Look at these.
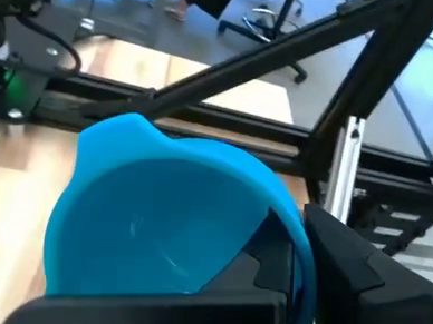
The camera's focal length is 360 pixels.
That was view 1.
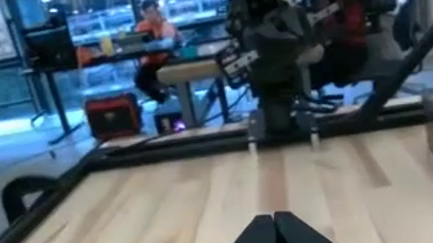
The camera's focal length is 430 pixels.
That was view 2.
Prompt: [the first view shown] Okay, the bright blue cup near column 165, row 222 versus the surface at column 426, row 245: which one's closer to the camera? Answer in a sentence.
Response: I'd say the bright blue cup near column 165, row 222.

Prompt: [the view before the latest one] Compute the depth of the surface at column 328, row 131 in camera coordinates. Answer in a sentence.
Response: It's 15.0 inches away.

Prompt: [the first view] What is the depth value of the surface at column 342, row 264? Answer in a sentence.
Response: It's about 2.6 inches away.

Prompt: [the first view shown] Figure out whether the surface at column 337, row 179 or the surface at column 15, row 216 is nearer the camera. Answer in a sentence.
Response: The surface at column 15, row 216 is the nearer one.

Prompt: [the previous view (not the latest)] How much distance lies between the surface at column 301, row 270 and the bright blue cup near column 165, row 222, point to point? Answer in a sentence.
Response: They're about 2.0 inches apart.

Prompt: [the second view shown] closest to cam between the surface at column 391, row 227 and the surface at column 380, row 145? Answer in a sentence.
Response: The surface at column 391, row 227 is in front.

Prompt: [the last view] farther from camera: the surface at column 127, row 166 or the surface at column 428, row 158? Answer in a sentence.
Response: The surface at column 127, row 166 is deeper.

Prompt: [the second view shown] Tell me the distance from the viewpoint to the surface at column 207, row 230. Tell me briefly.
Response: Looks like 20.0 inches.

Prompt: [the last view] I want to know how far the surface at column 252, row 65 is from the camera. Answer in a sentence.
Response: I'd say 23.2 inches.

